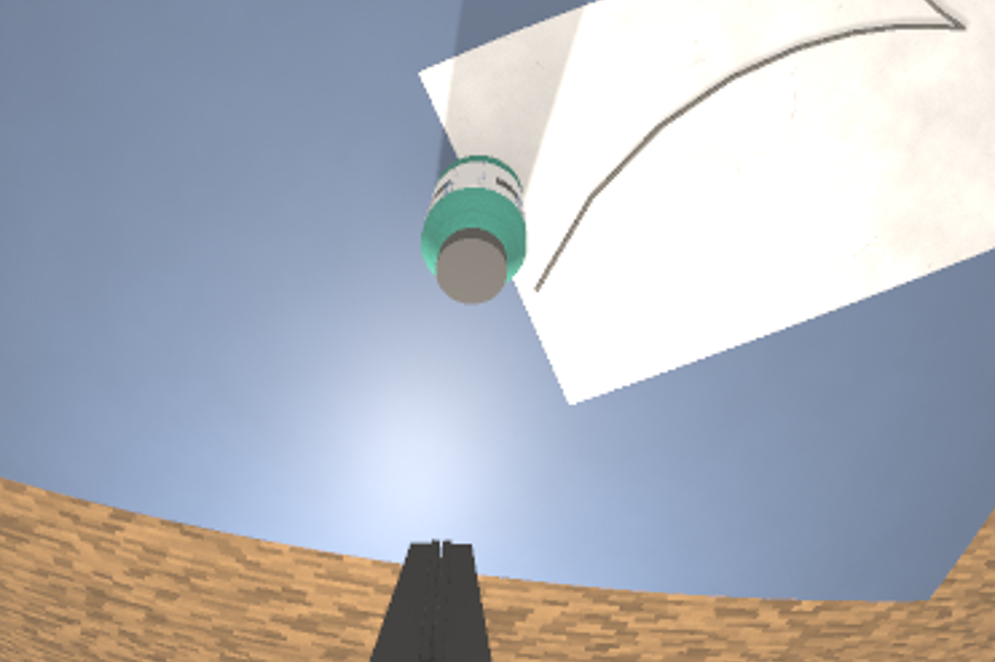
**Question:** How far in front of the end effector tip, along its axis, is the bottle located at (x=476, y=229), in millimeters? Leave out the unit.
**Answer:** 173

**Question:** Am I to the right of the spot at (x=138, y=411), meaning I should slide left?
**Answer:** yes

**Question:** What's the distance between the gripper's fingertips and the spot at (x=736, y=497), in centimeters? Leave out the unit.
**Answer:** 39.5

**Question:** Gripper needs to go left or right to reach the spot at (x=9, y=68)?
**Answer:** left

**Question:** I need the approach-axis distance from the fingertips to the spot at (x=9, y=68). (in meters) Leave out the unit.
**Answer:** 0.265

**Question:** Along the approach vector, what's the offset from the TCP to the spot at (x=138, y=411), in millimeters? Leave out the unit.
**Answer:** 269

